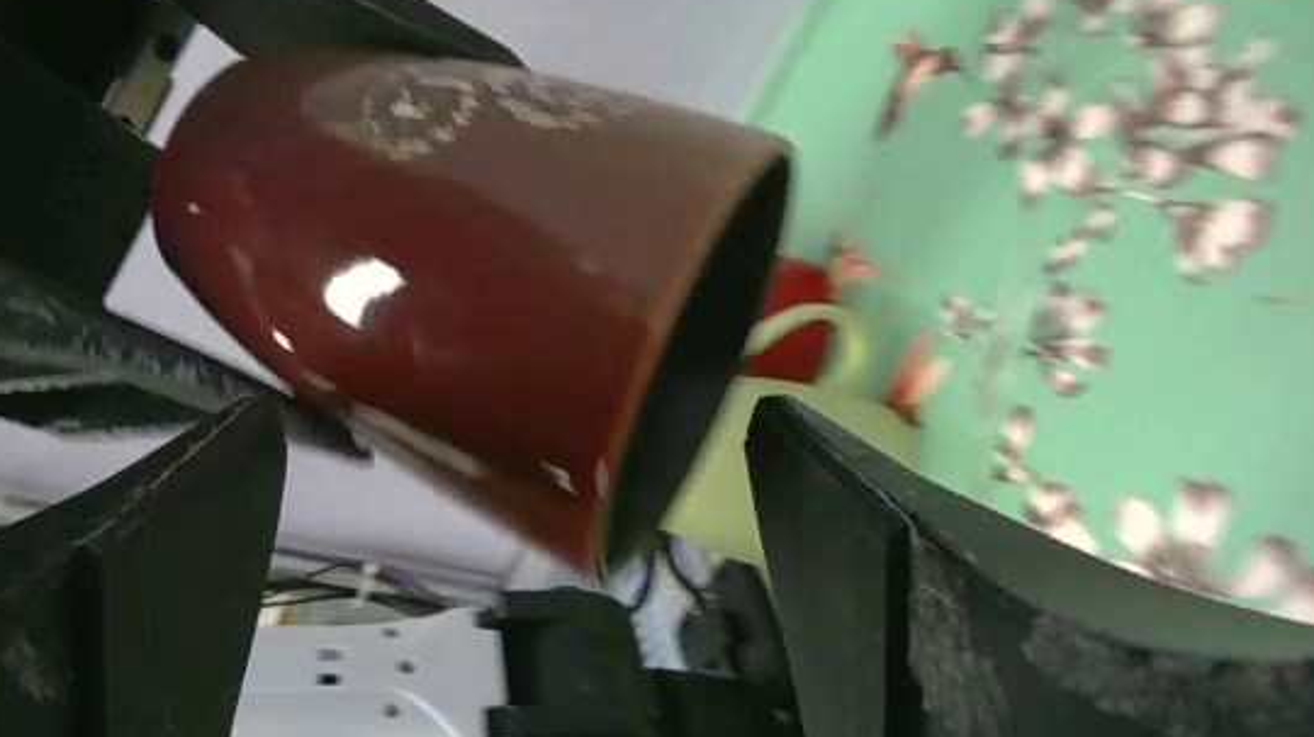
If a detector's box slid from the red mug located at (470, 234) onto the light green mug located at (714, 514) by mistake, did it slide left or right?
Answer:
right
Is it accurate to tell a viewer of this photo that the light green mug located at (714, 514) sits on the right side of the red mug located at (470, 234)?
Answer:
yes
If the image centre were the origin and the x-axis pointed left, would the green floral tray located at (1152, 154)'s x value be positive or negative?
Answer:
negative
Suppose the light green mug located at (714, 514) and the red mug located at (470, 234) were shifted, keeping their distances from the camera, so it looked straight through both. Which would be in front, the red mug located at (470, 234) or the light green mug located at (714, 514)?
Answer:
the red mug
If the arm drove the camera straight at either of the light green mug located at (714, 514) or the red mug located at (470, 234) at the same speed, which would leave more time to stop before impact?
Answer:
the light green mug
